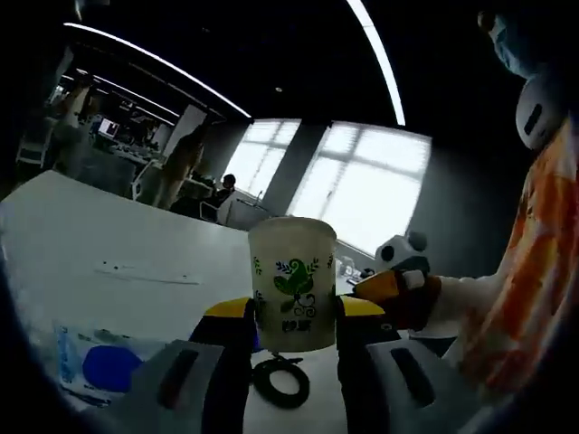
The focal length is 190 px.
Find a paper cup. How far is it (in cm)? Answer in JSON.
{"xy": [292, 248], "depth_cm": 10.2}
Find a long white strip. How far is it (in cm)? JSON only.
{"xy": [156, 115], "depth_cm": 384.7}
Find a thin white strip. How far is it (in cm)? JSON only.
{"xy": [223, 99], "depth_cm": 345.1}
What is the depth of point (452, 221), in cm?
162.5
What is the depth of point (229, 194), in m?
2.838
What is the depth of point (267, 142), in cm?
383.0
